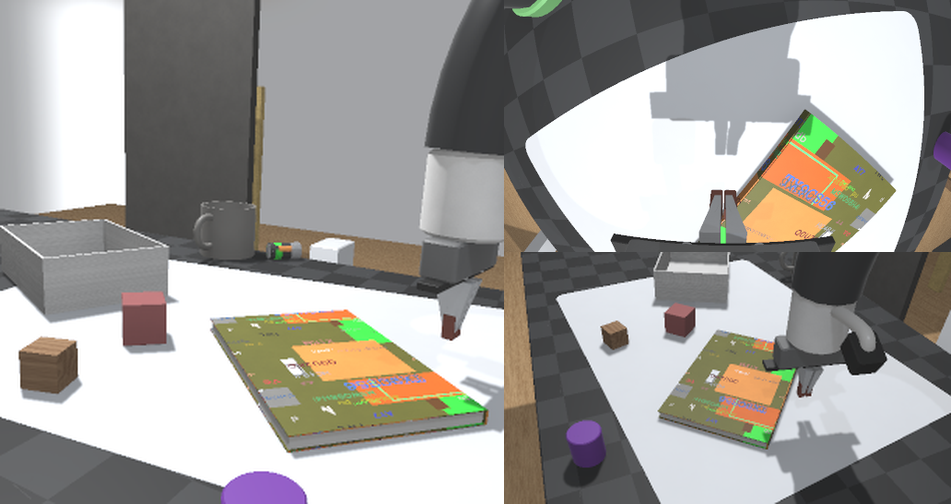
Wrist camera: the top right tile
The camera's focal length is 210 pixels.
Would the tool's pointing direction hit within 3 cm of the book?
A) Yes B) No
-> B
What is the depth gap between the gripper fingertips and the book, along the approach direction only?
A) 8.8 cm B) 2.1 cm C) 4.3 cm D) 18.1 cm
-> B
